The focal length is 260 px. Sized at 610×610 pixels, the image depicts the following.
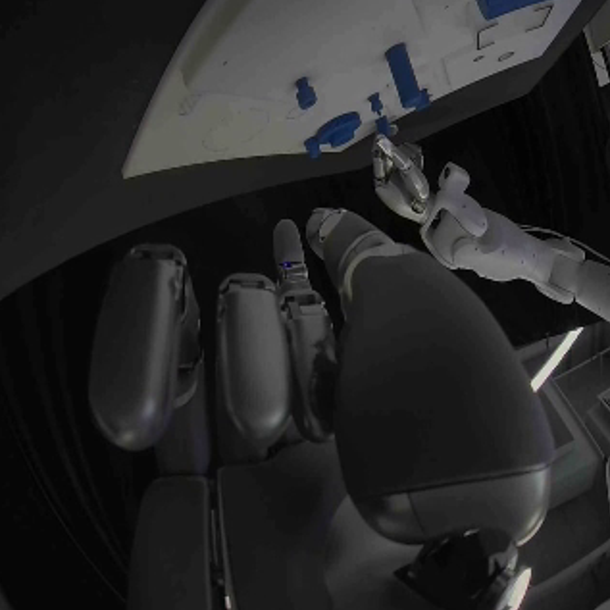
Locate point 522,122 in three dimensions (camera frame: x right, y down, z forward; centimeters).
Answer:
(102.6, -70.8, 82.2)

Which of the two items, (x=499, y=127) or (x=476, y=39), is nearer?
(x=476, y=39)

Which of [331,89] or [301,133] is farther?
[301,133]

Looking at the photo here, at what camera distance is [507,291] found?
3.545ft

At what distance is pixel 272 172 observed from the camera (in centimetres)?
42.0

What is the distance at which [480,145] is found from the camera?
2.939 ft

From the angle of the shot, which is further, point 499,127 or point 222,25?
point 499,127

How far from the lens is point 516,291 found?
3.495ft

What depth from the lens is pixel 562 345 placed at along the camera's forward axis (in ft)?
4.393

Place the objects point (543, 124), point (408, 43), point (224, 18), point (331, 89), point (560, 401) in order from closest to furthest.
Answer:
1. point (224, 18)
2. point (408, 43)
3. point (331, 89)
4. point (543, 124)
5. point (560, 401)

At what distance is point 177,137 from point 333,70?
0.124 metres

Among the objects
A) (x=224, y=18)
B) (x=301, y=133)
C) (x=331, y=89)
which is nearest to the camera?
(x=224, y=18)

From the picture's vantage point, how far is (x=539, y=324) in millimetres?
1070

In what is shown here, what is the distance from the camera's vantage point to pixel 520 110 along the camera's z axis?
0.809 meters

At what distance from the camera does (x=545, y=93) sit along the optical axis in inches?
28.75

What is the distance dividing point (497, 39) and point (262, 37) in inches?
7.70

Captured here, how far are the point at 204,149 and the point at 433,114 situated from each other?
46.1 cm

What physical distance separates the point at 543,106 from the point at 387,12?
1448mm

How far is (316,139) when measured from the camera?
311 mm

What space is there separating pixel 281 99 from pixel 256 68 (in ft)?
0.159

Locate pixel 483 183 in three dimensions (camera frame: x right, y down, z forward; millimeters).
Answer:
(817, -449, 950)

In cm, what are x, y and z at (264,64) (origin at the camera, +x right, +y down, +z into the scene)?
(-2.7, -10.5, 11.9)

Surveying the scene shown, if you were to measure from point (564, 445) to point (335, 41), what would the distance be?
102.71 inches
